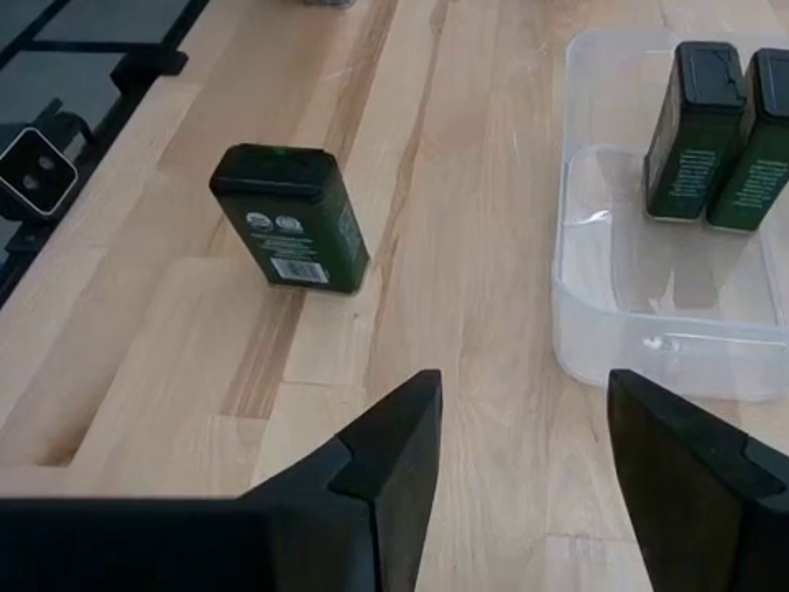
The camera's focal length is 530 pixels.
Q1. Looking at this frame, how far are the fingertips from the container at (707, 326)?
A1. 12.5 centimeters

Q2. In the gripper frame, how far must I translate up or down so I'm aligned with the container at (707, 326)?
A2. 2.7 centimeters down

